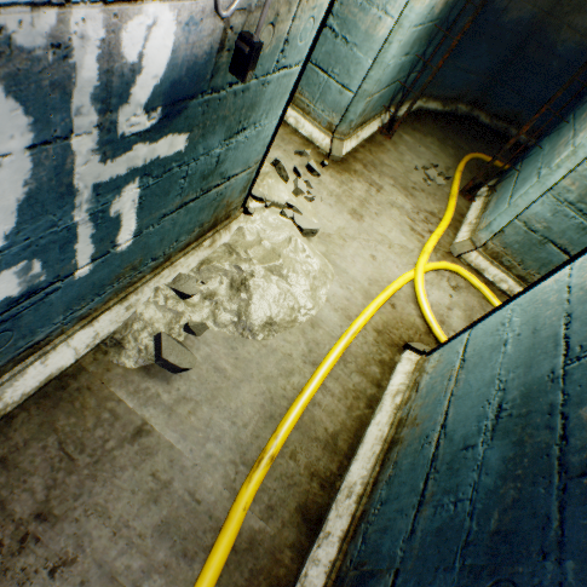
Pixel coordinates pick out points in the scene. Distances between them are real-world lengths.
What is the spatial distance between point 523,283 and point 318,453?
3.02 meters

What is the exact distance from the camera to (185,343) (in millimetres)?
2263

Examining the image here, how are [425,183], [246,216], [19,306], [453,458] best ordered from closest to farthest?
[19,306] < [453,458] < [246,216] < [425,183]

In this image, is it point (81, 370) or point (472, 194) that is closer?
point (81, 370)

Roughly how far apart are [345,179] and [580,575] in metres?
3.69

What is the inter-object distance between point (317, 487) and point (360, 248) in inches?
82.4

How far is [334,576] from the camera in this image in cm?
173

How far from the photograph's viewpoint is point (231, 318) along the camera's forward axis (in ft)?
8.07

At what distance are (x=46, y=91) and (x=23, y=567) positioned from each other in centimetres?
169

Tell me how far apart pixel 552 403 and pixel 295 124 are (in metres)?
3.68

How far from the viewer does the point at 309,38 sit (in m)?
1.96

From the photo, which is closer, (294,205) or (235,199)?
(235,199)

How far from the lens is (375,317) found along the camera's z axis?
309 centimetres

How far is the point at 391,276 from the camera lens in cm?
349

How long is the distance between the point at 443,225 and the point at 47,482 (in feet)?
13.3

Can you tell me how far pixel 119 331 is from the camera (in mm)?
2086

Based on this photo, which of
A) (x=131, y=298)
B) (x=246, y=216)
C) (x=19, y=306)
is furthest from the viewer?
(x=246, y=216)

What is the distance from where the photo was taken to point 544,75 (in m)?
6.66

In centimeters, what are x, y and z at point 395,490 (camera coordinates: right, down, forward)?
(48, 94, 183)

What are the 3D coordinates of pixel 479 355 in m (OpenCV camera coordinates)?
(0.99, 0.33, 2.11)

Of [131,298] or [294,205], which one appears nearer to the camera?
[131,298]

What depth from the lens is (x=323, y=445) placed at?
7.43ft

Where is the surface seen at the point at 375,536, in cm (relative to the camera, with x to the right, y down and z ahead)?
(36, 107, 169)
